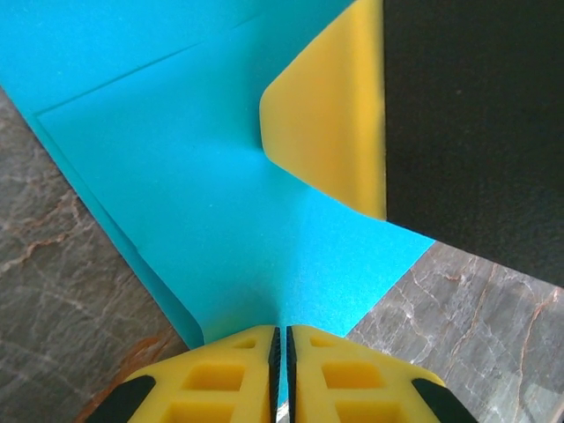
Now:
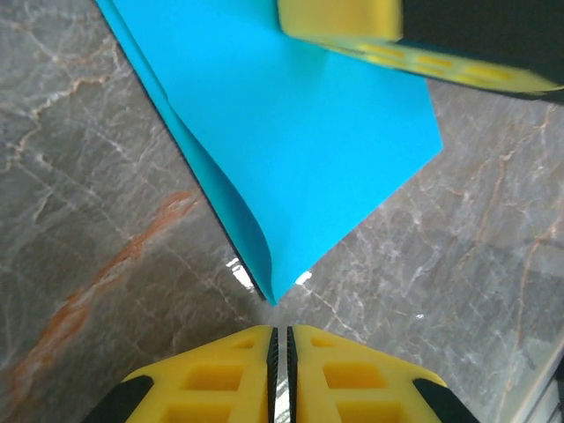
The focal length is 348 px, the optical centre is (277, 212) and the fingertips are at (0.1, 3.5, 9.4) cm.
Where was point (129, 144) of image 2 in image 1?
[91, 300]
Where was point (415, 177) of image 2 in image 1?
[409, 271]
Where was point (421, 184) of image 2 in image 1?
[415, 277]
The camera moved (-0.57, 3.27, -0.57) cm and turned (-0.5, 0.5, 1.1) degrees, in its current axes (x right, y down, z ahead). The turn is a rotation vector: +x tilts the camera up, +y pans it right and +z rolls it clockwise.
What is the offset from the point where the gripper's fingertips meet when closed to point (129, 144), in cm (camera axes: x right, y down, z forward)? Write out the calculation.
Same point in image 1: (91, 300)
Lens distortion: small
Corrected for the turn = (91, 300) rotated by (0.5, -0.5, -1.1) degrees = (89, 301)
Disparity in y = 301 - 144 = 157 px
Pixels from centre = 301 - 212 = 89 px
Depth = (focal length * move down - pixels from centre * move ahead) / disparity = (348 * 3.27 - 89 * (-0.57)) / 157 = (1137.96 - (-50.73)) / 157 = 1188.69 / 157 = 7.6 cm
Right of the camera = (x - centre x) * depth / focal length = (129 - 277) * 7.6 / 348 = -3.2 cm
Down from the camera = (y - centre y) * depth / focal length = (144 - 212) * 7.6 / 348 = -1.5 cm
Offset = (right, down, depth) - fingertips = (-3.2, -1.5, 7.6) - (0.1, 3.5, 9.4) = (-3.3, -5.0, -1.8) cm
Between the fingers? no
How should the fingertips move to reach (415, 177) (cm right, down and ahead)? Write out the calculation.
Same point in image 1: (409, 271)
Lens distortion: small
Corrected for the turn = (409, 271) rotated by (0.5, -0.5, -1.1) degrees = (406, 265)
Disparity in y = 265 - 177 = 88 px
Pixels from centre = 265 - 212 = 53 px
Depth = (focal length * move down - pixels from centre * move ahead) / disparity = (348 * 3.27 - 53 * (-0.57)) / 88 = (1137.96 - (-30.21)) / 88 = 1168.17 / 88 = 13.3 cm
Right of the camera = (x - centre x) * depth / focal length = (415 - 277) * 13.3 / 348 = 5.3 cm
Down from the camera = (y - centre y) * depth / focal length = (177 - 212) * 13.3 / 348 = -1.3 cm
Offset = (right, down, depth) - fingertips = (5.3, -1.3, 13.3) - (0.1, 3.5, 9.4) = (5.2, -4.8, 3.9) cm
Between the fingers? no
